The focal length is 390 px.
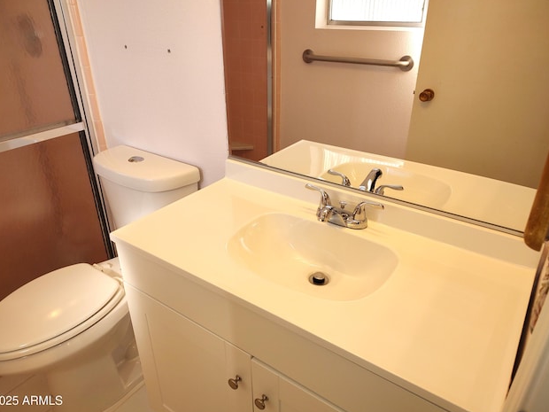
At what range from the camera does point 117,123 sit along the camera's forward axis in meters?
1.63

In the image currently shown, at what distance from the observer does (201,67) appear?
4.12 feet

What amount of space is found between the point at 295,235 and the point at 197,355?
407mm

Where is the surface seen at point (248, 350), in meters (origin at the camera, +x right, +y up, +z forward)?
(-0.06, -0.32, 0.87)

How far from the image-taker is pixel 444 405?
23.6 inches

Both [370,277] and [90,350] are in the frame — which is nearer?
[370,277]

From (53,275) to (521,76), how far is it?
153 cm

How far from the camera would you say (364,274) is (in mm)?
970

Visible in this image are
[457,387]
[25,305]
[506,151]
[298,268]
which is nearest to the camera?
[457,387]

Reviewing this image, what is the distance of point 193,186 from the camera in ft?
4.76

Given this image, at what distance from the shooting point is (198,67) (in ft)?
4.14

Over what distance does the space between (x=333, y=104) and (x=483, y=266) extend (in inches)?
21.3

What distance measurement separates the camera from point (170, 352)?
1.10m

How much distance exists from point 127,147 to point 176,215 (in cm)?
67

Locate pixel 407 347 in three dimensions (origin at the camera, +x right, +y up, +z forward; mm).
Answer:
(228, -242, 671)

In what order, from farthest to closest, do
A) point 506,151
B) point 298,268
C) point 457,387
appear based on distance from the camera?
1. point 298,268
2. point 506,151
3. point 457,387

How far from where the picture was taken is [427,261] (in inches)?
35.0

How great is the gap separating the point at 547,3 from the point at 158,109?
1179 mm

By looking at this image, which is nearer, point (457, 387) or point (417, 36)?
point (457, 387)

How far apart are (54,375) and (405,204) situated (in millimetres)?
1354

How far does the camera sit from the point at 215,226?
1.03 meters

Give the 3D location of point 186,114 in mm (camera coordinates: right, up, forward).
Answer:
(-309, 320, 1380)

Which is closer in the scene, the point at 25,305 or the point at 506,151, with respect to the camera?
the point at 506,151
